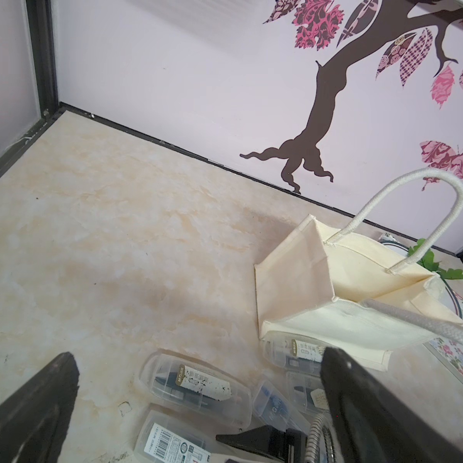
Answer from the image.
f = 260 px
Relative to the end effector, the canvas bag at (354, 261) falls on the right.
In the pointing direction, the distance still to close between the jaws and the canvas bag at (354, 261) is two hundred ninety millimetres.
